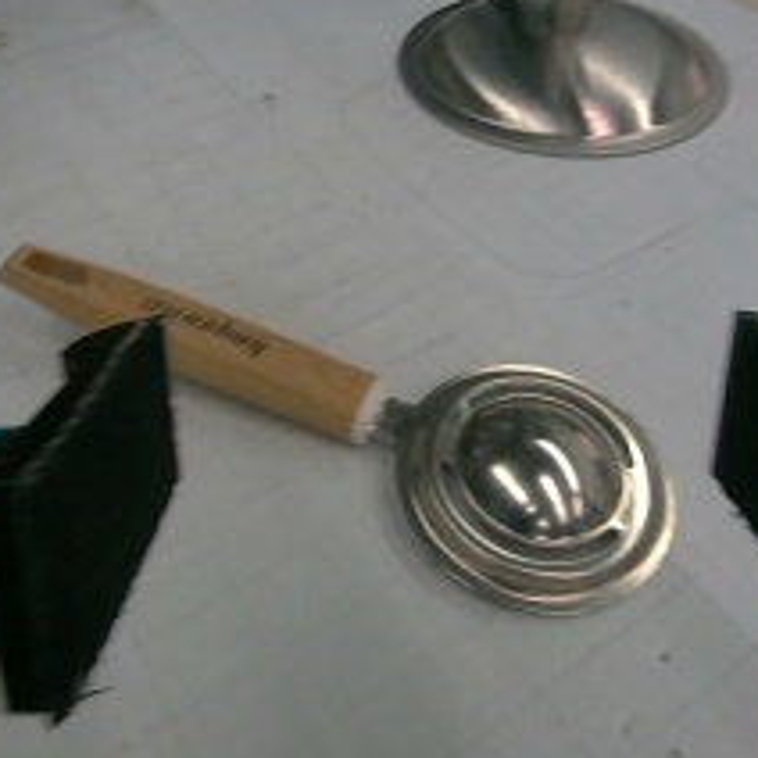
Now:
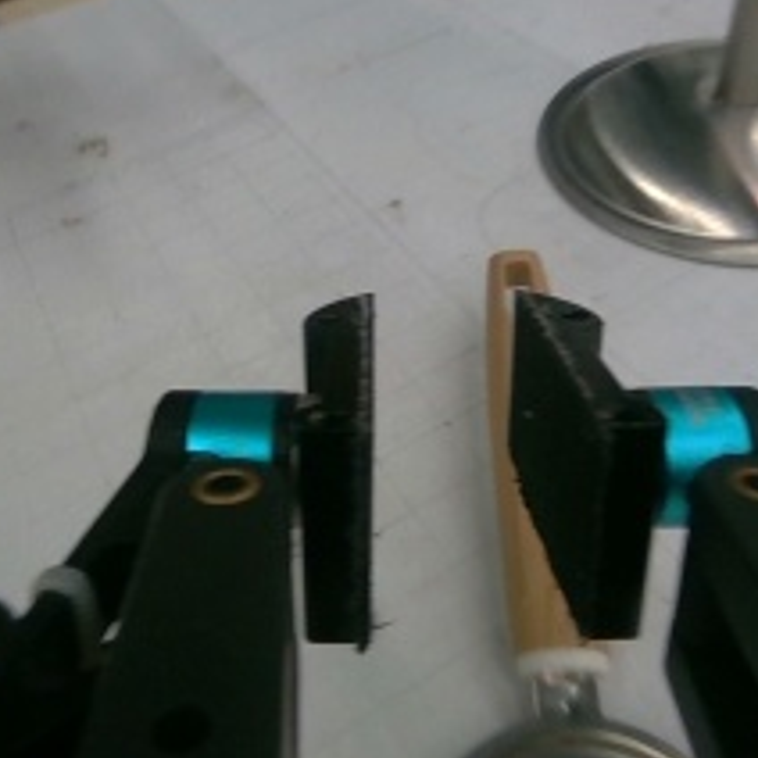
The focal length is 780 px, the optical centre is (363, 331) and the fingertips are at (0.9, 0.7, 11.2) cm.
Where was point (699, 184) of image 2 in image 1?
[530, 92]
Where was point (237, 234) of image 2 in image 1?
[124, 113]
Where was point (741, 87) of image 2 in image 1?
[564, 19]
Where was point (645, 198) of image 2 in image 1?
[482, 101]
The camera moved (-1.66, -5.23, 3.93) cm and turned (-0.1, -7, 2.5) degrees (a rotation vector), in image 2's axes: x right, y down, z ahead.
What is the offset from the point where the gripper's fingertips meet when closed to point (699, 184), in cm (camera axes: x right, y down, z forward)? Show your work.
In image 1: (530, 92)
Lens distortion: small
With the camera's turn undone = (530, 92) rotated by (0.1, 7, -2.5) degrees = (622, 73)
Disparity in y = 73 - 184 = -111 px
Pixels from centre = 73 - 331 = -258 px
Depth = (focal length * move down - pixels from centre * move ahead) / disparity = (780 * (-5.23) - (-258) * 3.93) / (-111) = (-4079.4 - (-1013.94)) / (-111) = -3065.46 / (-111) = 27.6 cm
Right of the camera = (x - centre x) * depth / focal length = (699 - 363) * 27.6 / 780 = 11.9 cm
Down from the camera = (y - centre y) * depth / focal length = (184 - 331) * 27.6 / 780 = -5.2 cm
From the fingertips = (right, down, depth) - fingertips = (11.9, -5.2, 27.6) - (0.9, 0.7, 11.2) = (11.0, -5.9, 16.4) cm
Between the fingers? no
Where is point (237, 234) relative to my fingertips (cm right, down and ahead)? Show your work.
In image 1: (124, 113)
Lens distortion: small
With the camera's turn undone = (124, 113) rotated by (0.1, 7, -2.5) degrees = (216, 126)
Disparity in y = 126 - 234 = -108 px
Pixels from centre = 126 - 331 = -205 px
Depth = (focal length * move down - pixels from centre * move ahead) / disparity = (780 * (-5.23) - (-205) * 3.93) / (-108) = (-4079.4 - (-805.65)) / (-108) = -3273.75 / (-108) = 30.3 cm
Right of the camera = (x - centre x) * depth / focal length = (237 - 363) * 30.3 / 780 = -4.9 cm
Down from the camera = (y - centre y) * depth / focal length = (234 - 331) * 30.3 / 780 = -3.8 cm
From the fingertips = (right, down, depth) - fingertips = (-4.9, -3.8, 30.3) - (0.9, 0.7, 11.2) = (-5.8, -4.5, 19.1) cm
Between the fingers? no
